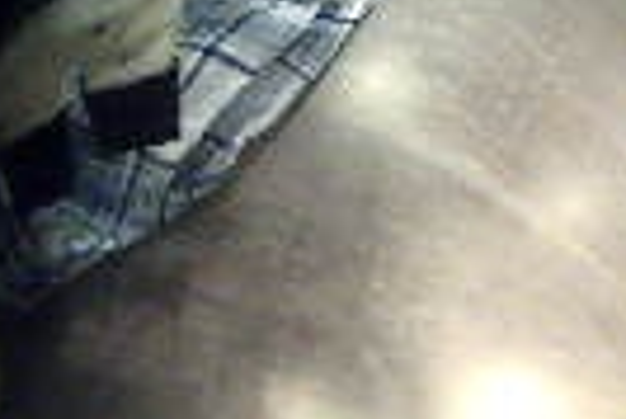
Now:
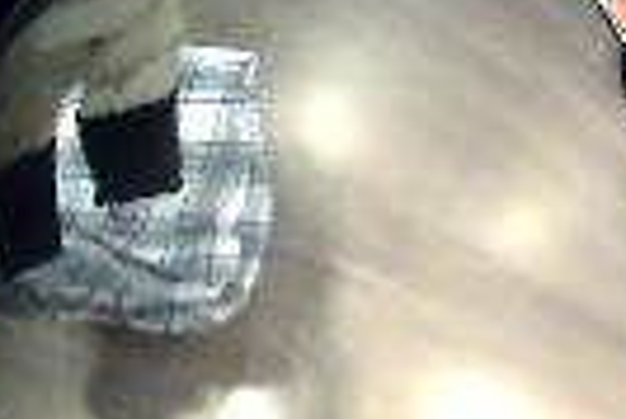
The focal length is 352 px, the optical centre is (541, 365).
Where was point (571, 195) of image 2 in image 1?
out of view
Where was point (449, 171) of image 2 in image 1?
[625, 74]
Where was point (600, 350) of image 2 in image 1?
out of view
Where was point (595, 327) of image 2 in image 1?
out of view
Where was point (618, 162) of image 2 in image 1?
out of view
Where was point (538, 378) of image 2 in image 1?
out of view
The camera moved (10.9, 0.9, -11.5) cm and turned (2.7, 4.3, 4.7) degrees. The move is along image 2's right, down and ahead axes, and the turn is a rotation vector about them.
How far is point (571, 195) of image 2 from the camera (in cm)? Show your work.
Match in image 1: out of view, so can't triangulate
Estimated depth: about 40.6 cm
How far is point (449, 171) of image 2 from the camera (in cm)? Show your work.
Match in image 1: (625, 74)
Lens distortion: too large to triangulate
Estimated depth: about 29.8 cm
